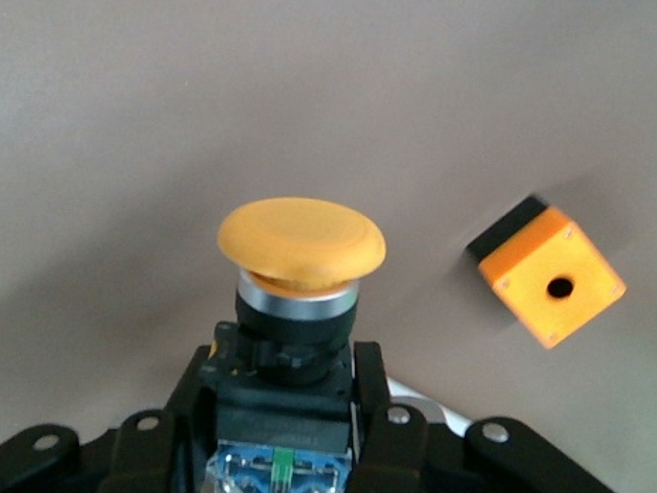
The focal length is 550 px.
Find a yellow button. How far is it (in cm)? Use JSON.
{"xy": [308, 245], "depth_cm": 12.0}
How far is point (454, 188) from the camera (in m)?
0.44
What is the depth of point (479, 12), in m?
0.40
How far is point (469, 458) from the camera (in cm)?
10.7
